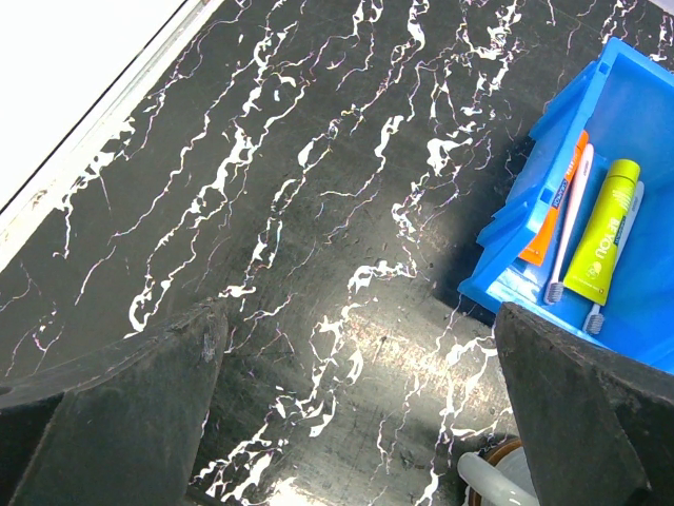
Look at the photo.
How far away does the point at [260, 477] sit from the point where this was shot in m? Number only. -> 0.351
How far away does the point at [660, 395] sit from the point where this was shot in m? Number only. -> 0.069
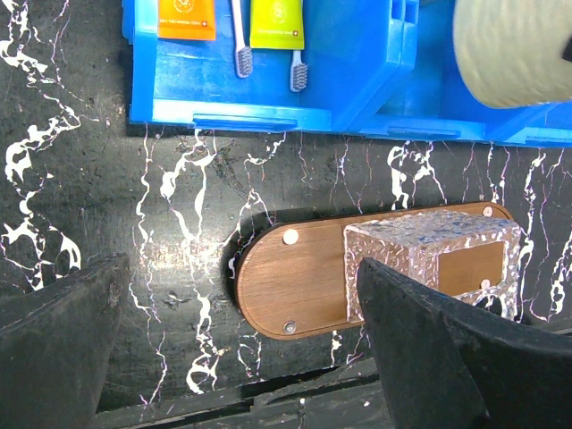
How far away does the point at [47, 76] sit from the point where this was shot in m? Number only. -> 0.253
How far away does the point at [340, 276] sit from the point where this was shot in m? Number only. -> 0.342
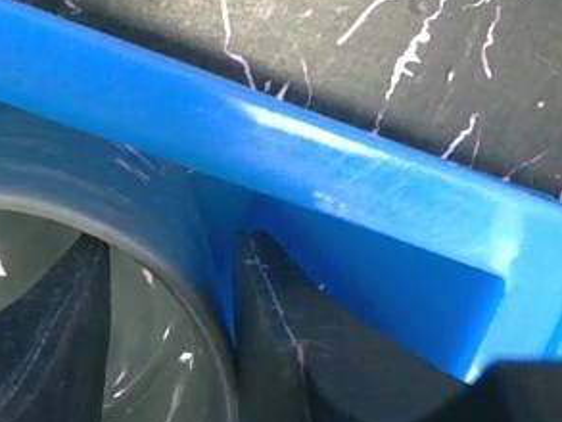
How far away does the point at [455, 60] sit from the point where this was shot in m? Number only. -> 0.229
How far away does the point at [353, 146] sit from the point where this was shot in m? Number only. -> 0.108
